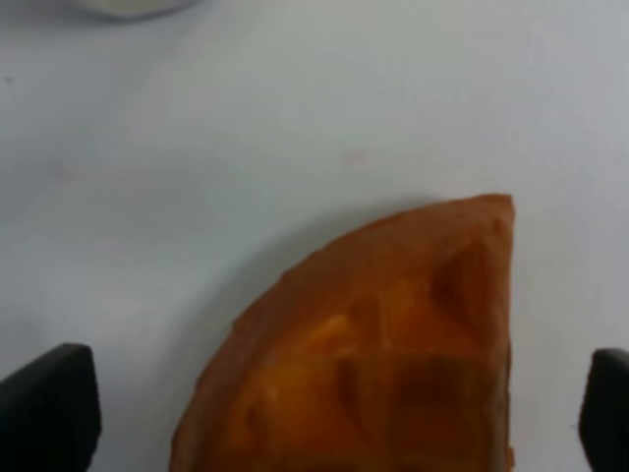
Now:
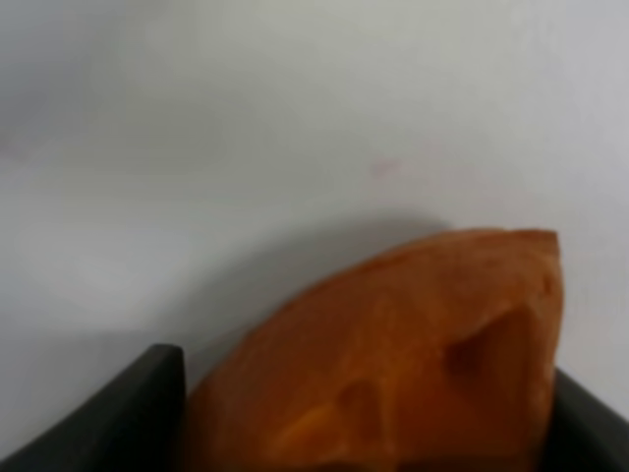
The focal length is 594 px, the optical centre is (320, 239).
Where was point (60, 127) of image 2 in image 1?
[120, 149]
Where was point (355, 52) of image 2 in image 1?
[334, 70]
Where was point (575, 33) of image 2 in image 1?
[501, 37]
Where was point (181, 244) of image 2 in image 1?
[217, 230]
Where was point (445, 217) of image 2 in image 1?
[418, 189]
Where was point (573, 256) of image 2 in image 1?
[523, 209]
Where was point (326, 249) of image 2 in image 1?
[329, 223]
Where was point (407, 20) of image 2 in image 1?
[371, 41]
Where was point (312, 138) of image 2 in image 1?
[308, 138]
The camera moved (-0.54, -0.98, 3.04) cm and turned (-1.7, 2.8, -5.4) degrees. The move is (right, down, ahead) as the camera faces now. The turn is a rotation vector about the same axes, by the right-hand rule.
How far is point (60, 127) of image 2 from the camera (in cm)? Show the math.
Same point in image 1: (120, 149)
Lens distortion: small
Corrected for the turn = (120, 149) rotated by (1.7, -2.8, 5.4) degrees = (96, 109)
Parallax in x = 96 - 60 = 36 px
Pixels from centre = 96 - 320 = -224 px
Depth = (focal length * move right - pixels from centre * move ahead) / parallax = (594 * (-0.54) - (-224) * 3.04) / 36 = (-320.76 - (-680.96)) / 36 = 360.2 / 36 = 10.0 cm
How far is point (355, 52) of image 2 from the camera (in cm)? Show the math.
Same point in image 1: (334, 70)
Lens distortion: small
Corrected for the turn = (334, 70) rotated by (1.7, -2.8, 5.4) degrees = (322, 52)
Parallax in x = 322 - 355 = -33 px
Pixels from centre = 322 - 320 = 2 px
Depth = (focal length * move right - pixels from centre * move ahead) / parallax = (594 * (-0.54) - 2 * 3.04) / (-33) = (-320.76 - 6.08) / (-33) = -326.84 / (-33) = 9.9 cm
